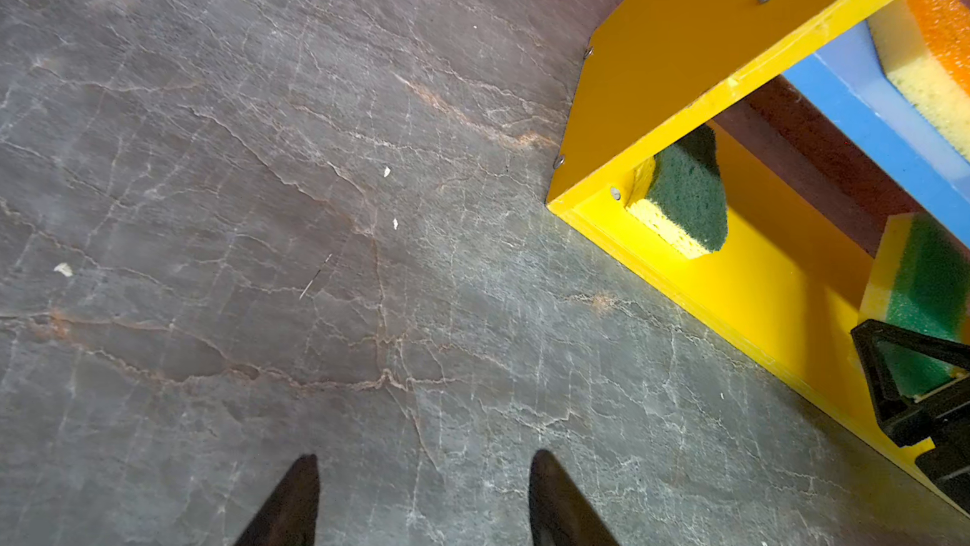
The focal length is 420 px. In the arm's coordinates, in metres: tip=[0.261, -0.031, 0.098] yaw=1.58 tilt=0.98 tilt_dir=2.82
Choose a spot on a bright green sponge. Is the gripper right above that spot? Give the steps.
Bright green sponge: pixel (926, 285)
Where the gripper would land: (321, 467)
Offset right in the image ≈ 0.397 m
Offset up in the image ≈ 0.098 m
Image right, in the arm's axes = (cos(yaw), sin(yaw)) = (cos(1.58), sin(1.58)) = (-0.009, 1.000)
Image up, in the arm's axes = (-sin(yaw), cos(yaw)) = (-1.000, -0.009)
Move = offset right * image right + offset up * image up = 0.397 * (-0.009, 1.000) + 0.098 * (-1.000, -0.009) = (-0.102, 0.396) m
Target = tip + move = (0.261, -0.031) + (-0.102, 0.396) = (0.159, 0.365) m
Distance to move = sqrt((-0.102)^2 + 0.396^2) = 0.409 m
Lined up (within 0.02 m)? 0.409 >= 0.02, so no
